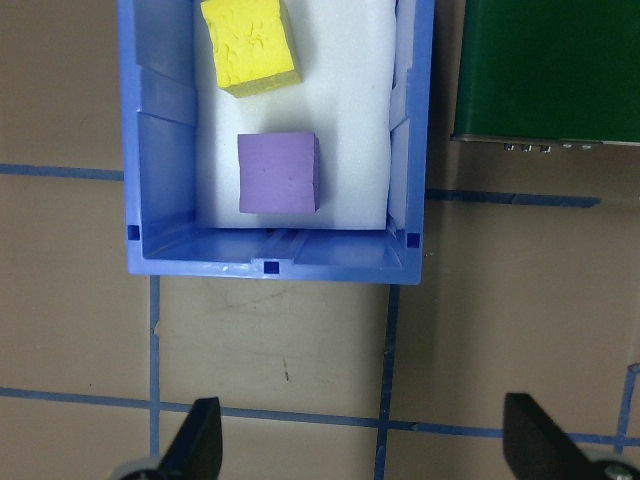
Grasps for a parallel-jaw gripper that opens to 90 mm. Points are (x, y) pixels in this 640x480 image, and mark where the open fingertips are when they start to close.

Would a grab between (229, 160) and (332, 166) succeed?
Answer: Yes

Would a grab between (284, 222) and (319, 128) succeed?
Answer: No

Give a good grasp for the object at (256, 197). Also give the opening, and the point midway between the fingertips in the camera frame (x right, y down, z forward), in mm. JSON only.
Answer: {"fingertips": [[233, 173], [329, 173]], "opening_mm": 79, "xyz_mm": [-35, -55, 381]}

